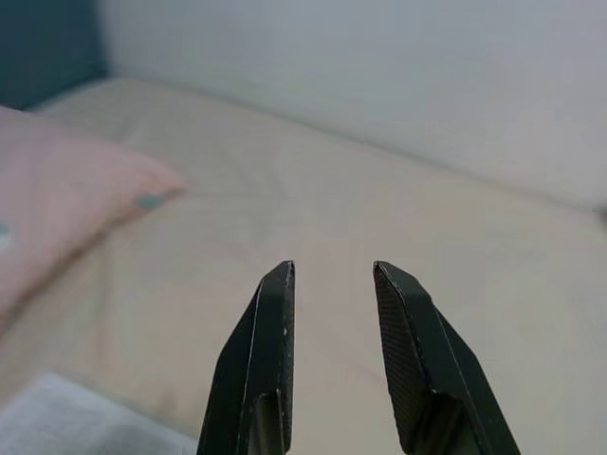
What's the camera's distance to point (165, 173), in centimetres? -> 63.6 centimetres
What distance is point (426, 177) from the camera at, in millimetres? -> 849 millimetres
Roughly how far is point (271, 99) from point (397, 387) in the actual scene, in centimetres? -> 91.1 centimetres
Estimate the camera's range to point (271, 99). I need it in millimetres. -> 926 millimetres
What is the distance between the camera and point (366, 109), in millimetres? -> 881 millimetres
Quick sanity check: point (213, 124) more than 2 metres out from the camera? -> No
